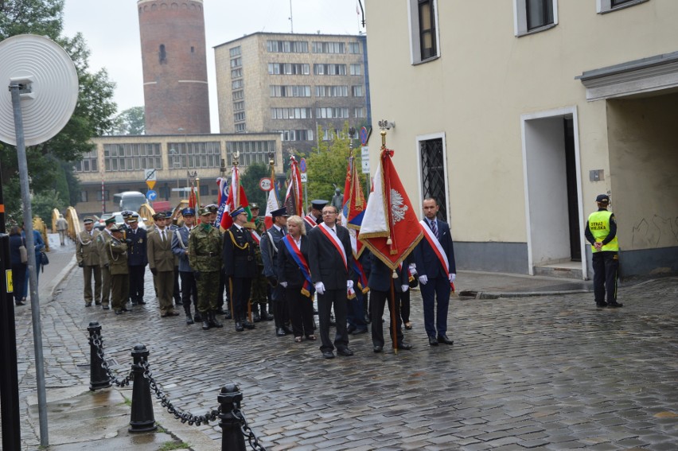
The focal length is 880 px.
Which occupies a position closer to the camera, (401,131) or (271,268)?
(271,268)

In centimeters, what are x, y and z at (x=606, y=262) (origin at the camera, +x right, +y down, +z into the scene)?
(419, 57, 1378)

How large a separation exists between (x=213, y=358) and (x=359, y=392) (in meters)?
3.38

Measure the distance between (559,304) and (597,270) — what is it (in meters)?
0.89

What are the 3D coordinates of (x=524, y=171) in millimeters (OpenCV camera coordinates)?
(3935, -1151, 18734)

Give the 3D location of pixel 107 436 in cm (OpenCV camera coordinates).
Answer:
(-195, 178, 743)

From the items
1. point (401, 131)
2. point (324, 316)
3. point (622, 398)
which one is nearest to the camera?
point (622, 398)

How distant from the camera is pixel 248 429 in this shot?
18.1 feet

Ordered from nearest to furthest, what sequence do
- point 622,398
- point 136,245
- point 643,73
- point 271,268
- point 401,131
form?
point 622,398
point 271,268
point 643,73
point 136,245
point 401,131

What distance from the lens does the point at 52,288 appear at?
24.9m

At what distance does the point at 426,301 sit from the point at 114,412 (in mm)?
4173

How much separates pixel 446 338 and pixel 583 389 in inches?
127

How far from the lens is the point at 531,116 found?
723 inches

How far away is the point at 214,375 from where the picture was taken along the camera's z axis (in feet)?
33.0

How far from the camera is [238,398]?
5406 millimetres

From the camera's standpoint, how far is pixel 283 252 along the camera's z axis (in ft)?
40.5

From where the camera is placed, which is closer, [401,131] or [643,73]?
[643,73]

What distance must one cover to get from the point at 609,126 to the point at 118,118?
29570mm

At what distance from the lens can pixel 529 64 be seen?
1848cm

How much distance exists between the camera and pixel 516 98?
1886 cm

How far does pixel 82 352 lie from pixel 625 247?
1008 centimetres

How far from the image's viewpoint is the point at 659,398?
24.0 ft
